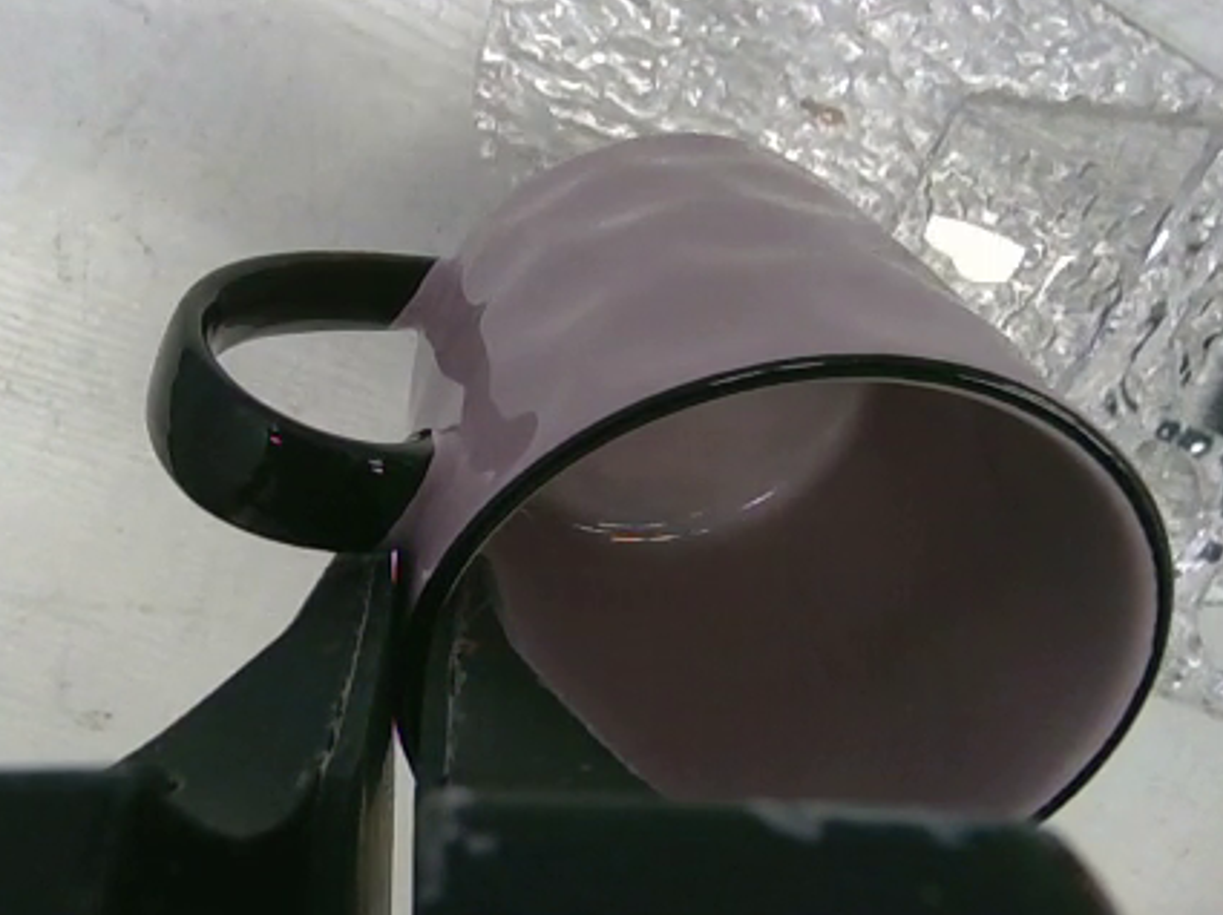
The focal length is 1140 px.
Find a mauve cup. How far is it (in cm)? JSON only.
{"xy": [784, 516], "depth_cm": 19.8}
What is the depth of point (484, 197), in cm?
25.4
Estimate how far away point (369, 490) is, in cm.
12.6
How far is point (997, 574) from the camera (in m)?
0.157
